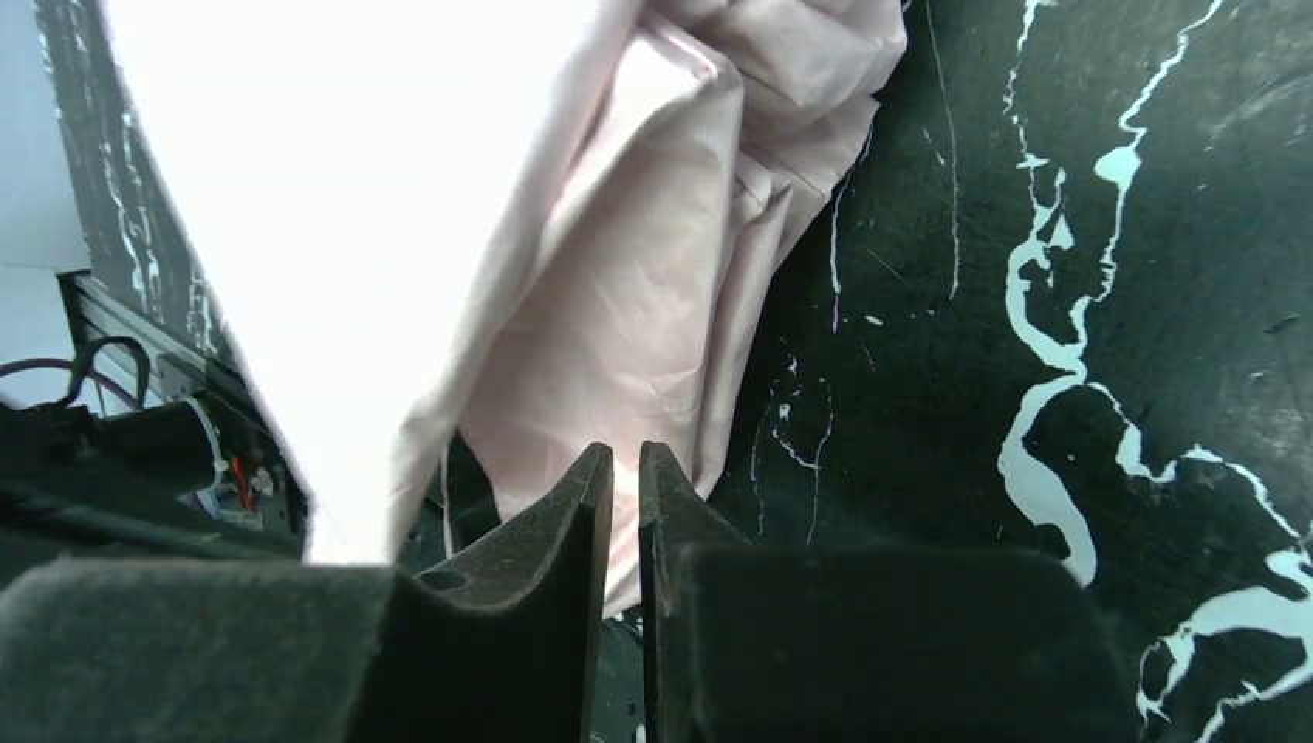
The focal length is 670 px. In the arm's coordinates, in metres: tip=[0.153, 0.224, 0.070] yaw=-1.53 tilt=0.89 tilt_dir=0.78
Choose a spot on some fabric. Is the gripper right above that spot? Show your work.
Fabric: pixel (499, 192)
Spot straight below the gripper: (711, 419)
Gap right in the picture ≈ 0.000 m
Gap up in the picture ≈ 0.056 m
Picture right, in the arm's axes = (cos(yaw), sin(yaw)) = (cos(-1.53), sin(-1.53)) = (0.041, -0.999)
Picture up, in the arm's axes = (-sin(yaw), cos(yaw)) = (0.999, 0.041)
Move = gap right × picture right + gap up × picture up = 0.000 × (0.041, -0.999) + 0.056 × (0.999, 0.041) = (0.056, 0.002) m
Target = tip + move = (0.153, 0.224) + (0.056, 0.002) = (0.209, 0.226) m
Length of the move = √(0.056² + 0.002²) = 0.056 m
Lined up (within 0.02 m)? 0.056 ≥ 0.02, so no
